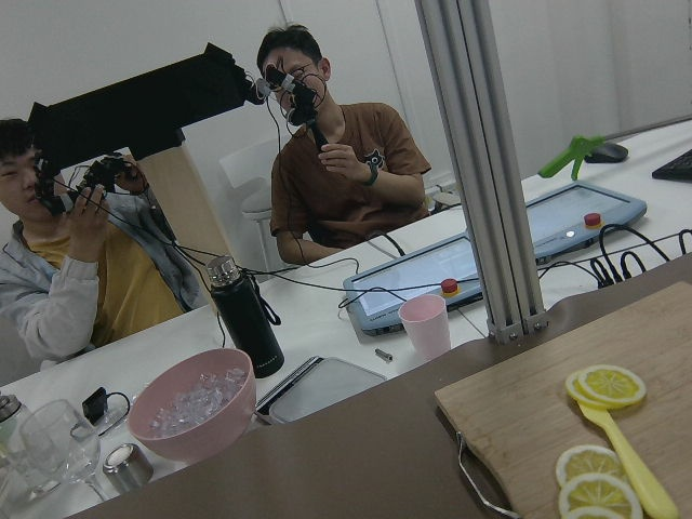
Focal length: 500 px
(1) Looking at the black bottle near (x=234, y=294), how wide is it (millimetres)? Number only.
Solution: 65
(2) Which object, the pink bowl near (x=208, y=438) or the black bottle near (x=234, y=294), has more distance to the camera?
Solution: black bottle
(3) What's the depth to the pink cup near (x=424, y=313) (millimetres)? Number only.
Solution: 822
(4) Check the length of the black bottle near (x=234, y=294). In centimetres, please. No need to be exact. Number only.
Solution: 23
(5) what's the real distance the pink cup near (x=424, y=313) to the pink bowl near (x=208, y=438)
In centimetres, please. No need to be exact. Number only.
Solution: 38
